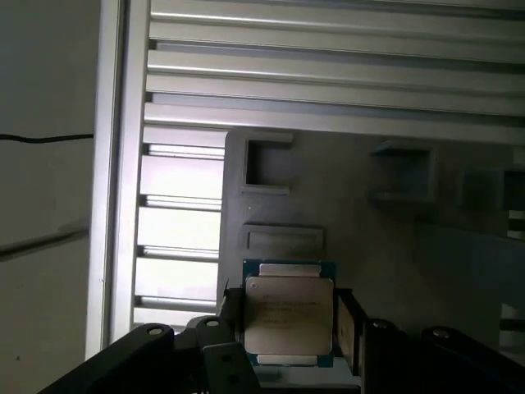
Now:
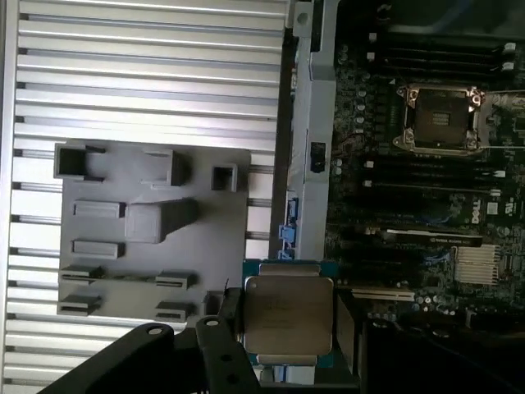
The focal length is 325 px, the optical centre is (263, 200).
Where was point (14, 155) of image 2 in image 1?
[142, 153]
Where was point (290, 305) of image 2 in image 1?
moved
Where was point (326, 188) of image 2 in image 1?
out of view
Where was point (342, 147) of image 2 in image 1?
out of view
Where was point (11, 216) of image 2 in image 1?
[136, 246]
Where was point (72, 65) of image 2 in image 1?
[235, 12]
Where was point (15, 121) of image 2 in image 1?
[146, 101]
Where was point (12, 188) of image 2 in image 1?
[139, 203]
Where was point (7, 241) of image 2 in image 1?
[130, 287]
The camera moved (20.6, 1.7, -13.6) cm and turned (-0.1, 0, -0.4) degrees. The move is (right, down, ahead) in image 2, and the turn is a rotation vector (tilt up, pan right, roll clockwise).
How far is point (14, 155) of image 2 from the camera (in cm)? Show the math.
Same point in image 1: (142, 153)
Lens distortion: small
Without the rotation = (142, 153) rotated by (0.1, 0, 0.4) degrees = (142, 152)
Shift in x = 142 - 14 = 128 px
Pixels from centre = 142 - 263 = -121 px
Depth = (focal length × move right - pixels from centre × move ahead) / shift = (325 × 20.6 - (-121) × (-13.6)) / 128 = (6695 - 1645.6) / 128 = 5049.4 / 128 = 39.4 cm
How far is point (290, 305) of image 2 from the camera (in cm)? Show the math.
Same point in image 1: it moved, so can't triangulate
Estimated depth ≈ 15.6 cm
